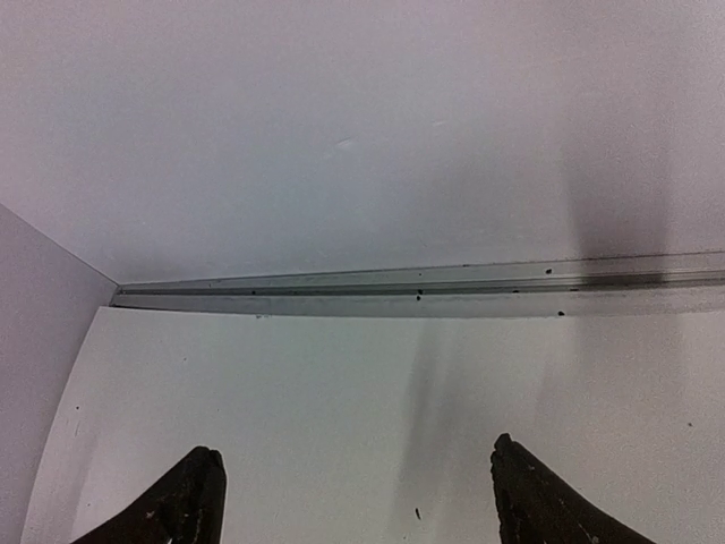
[request] How far ahead of your fingertips is the whiteboard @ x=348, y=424, counting only the way the gripper faces? (in cm) Number only.
[reply] 8.2
[request] side-to-side offset of the whiteboard from fingertips
(in cm) Number only. Positive means right.
[reply] -0.5
